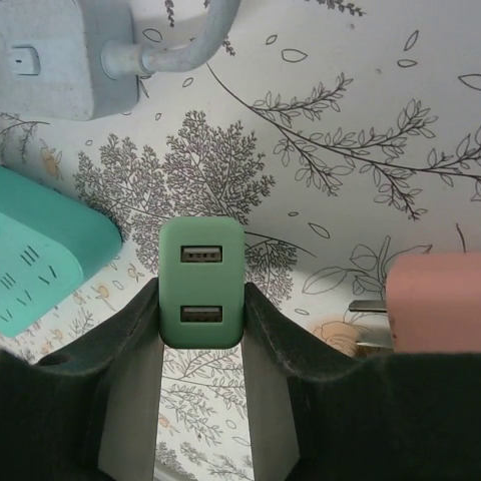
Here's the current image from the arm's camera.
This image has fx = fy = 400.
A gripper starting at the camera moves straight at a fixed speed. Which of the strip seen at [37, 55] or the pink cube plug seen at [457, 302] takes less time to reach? the pink cube plug
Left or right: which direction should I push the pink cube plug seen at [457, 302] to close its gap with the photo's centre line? left
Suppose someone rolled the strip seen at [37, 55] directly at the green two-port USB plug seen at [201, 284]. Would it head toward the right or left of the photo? right
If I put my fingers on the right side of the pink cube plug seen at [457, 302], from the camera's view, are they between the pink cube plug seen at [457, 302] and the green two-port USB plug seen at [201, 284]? no
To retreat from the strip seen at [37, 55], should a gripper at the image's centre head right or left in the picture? right
